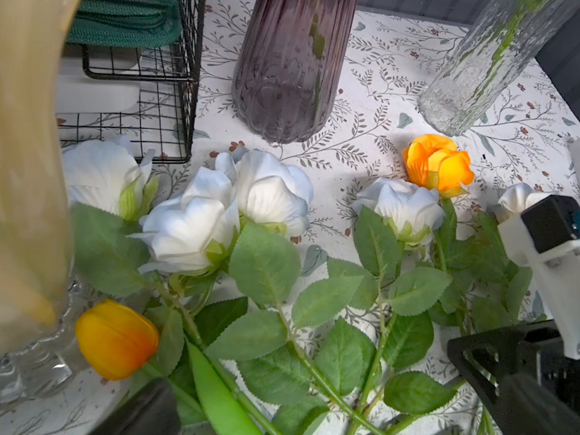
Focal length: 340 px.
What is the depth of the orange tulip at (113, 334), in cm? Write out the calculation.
Actual span ≈ 4.3 cm
Edges: (91, 307), (140, 367)
Span in the image = √((140 - 91)² + (367 - 307)²) = 77 px
Depth = focal length · actual span / span in the image = 340 · 4.3 / 77 = 19.0 cm
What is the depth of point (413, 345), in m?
0.28
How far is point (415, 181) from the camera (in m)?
0.37
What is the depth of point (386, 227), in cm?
29.7
